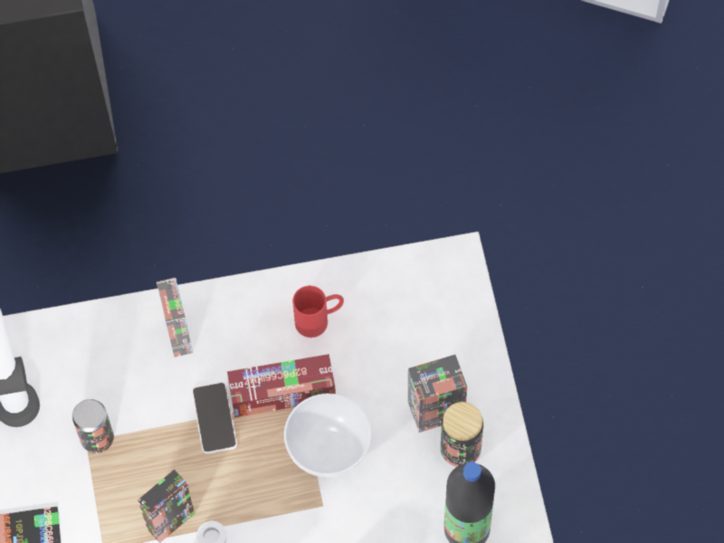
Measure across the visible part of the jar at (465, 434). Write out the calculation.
Actual span ≈ 7.7 cm
Edges: (440, 432), (482, 436)
Span in pixels = √((482 − 440)² + (436 − 432)²) = 42 px
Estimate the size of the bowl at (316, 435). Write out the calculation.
Actual span ≈ 16.4 cm
Edges: (284, 435), (370, 435)
Span in pixels = 370 − 284 = 86 px
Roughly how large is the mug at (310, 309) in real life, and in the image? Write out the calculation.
Actual span ≈ 9.6 cm
Edges: (297, 330), (323, 291)
Span in pixels = √((323 − 297)² + (330 − 291)²) = 47 px
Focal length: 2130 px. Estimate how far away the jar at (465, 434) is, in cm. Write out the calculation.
Depth = focal length × actual span / span in pixels = 2130 × 7.7 / 42 = 390.5 cm
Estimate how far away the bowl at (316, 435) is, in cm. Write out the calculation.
Depth = focal length × actual span / span in pixels = 2130 × 16.4 / 86 = 406.2 cm
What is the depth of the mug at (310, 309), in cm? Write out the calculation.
Depth = focal length × actual span / span in pixels = 2130 × 9.6 / 47 = 435.1 cm
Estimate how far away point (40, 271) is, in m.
5.25
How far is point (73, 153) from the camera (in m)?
5.35
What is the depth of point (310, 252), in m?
5.26
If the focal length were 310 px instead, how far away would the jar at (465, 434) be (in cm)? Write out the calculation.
Depth = focal length × actual span / span in pixels = 310 × 7.7 / 42 = 56.8 cm
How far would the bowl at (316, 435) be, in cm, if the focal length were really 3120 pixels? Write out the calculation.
Depth = focal length × actual span / span in pixels = 3120 × 16.4 / 86 = 595.0 cm
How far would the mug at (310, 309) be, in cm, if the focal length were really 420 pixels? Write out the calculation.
Depth = focal length × actual span / span in pixels = 420 × 9.6 / 47 = 85.8 cm
